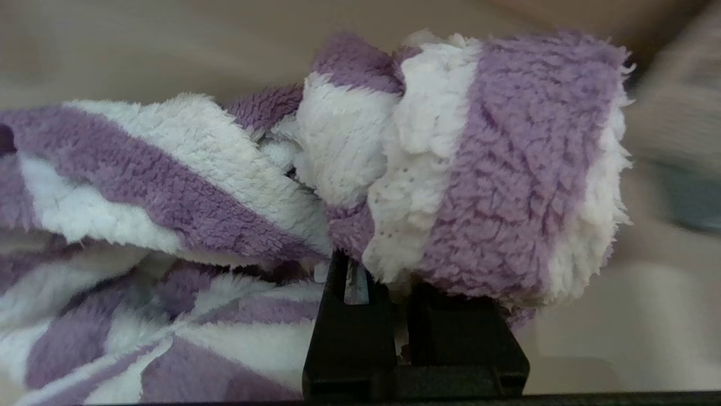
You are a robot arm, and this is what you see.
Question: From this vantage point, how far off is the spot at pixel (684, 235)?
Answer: 20.8 centimetres.

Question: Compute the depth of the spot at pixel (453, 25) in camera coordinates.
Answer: It's about 16.9 centimetres away.

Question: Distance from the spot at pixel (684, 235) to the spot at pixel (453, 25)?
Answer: Around 18.1 centimetres, point to point.

